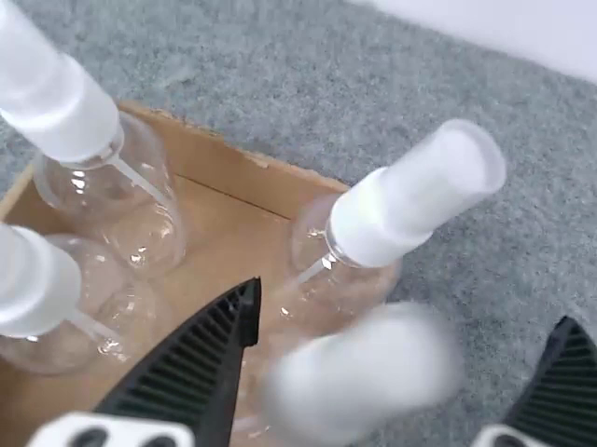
Quick one: depth of point (263,251)?
=> ~29.9 cm
Guess how far point (557,194) is from the lens.
=> ~35.4 cm
Point (298,21) and point (520,353): which of them is farther from the lens?
=> Point (298,21)
Roughly how far is point (545,142) from point (274,98) in the actual scene?
=> ~24.2 cm
